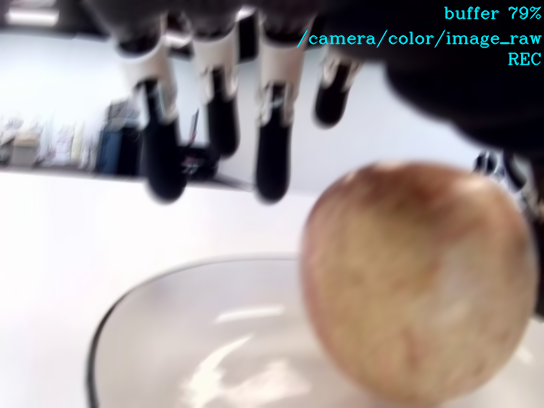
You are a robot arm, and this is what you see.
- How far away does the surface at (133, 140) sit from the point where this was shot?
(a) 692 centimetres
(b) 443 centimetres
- b
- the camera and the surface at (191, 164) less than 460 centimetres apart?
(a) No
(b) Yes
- a
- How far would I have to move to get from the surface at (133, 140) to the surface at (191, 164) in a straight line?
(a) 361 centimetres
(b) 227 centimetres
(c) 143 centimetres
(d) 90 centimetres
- c
